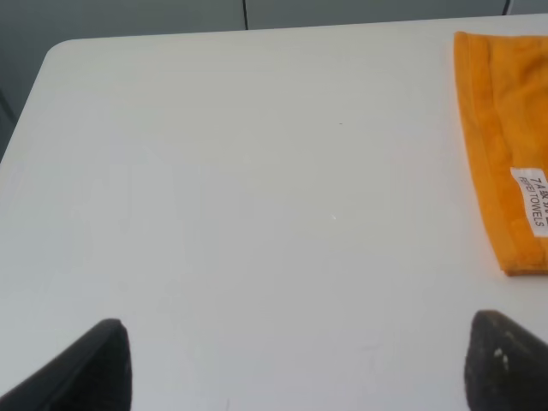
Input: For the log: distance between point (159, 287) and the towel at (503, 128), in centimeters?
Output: Straight line: 36.1 centimeters.
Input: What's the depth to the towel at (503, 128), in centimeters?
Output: The depth is 51.6 centimeters.
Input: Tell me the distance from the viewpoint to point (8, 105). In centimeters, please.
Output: Looks like 87.6 centimeters.
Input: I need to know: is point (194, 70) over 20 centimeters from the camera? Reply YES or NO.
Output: YES
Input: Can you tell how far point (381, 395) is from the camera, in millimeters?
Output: Estimated at 368 millimeters.
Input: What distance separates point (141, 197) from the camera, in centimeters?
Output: Estimated at 48.7 centimeters.
